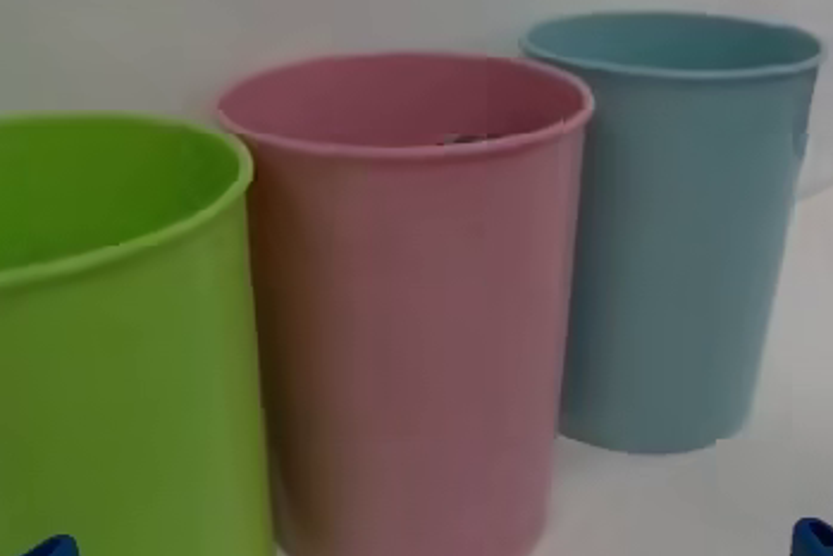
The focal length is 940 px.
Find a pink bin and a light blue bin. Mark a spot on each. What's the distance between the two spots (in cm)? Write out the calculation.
Pink bin: pixel (414, 263), depth ~ 36.5 cm
Light blue bin: pixel (693, 161), depth ~ 46.3 cm
Offset in the image plane ~ 14.5 cm
Depth offset = 46.3 - 36.5 = 9.8 cm
Distance = sqrt(offset in the image plane**2 + depth offset**2) = sqrt(14.5**2 + 9.8**2) = 17.5 cm
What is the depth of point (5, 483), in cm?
28.1
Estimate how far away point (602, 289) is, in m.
0.504
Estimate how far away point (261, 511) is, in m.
0.374
